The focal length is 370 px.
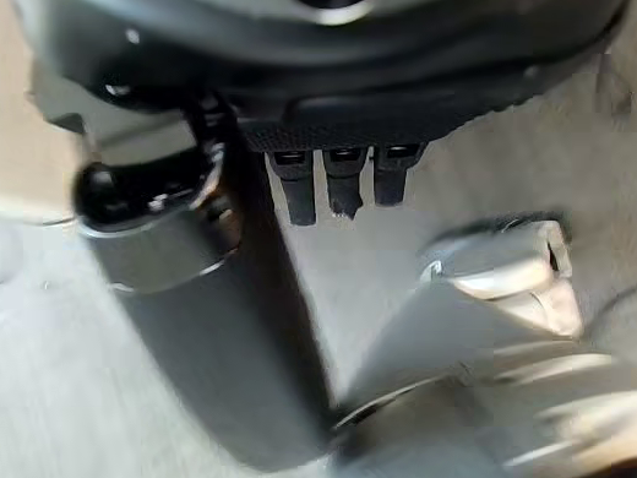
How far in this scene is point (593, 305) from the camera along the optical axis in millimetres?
601

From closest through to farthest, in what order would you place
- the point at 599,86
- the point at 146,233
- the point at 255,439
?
the point at 146,233
the point at 255,439
the point at 599,86

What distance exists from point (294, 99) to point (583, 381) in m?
0.126

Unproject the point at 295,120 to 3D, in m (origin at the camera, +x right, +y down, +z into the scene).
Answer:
(-0.004, -0.020, 0.062)

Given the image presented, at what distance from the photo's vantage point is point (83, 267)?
69.9 centimetres

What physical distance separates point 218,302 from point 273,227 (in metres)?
0.019

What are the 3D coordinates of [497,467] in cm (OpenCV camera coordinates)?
(4.6, 5.9, 9.7)

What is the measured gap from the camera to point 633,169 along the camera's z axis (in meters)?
0.609

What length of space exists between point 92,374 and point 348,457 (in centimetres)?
75.1

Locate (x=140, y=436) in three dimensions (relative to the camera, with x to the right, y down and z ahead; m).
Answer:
(-0.330, 0.366, 0.660)

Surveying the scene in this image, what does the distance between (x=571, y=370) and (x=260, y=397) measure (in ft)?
0.342

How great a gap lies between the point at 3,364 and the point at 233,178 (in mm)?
929

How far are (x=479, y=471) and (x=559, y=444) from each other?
25mm

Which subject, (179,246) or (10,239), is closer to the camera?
(179,246)

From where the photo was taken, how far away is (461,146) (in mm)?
636

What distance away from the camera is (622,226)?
0.605 meters

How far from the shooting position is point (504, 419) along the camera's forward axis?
0.364 ft

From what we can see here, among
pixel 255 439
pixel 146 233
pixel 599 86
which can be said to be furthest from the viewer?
pixel 599 86

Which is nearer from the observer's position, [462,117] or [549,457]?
[462,117]

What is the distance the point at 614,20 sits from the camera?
5.5cm

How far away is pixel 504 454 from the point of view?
0.099 metres

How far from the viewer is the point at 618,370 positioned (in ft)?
0.412
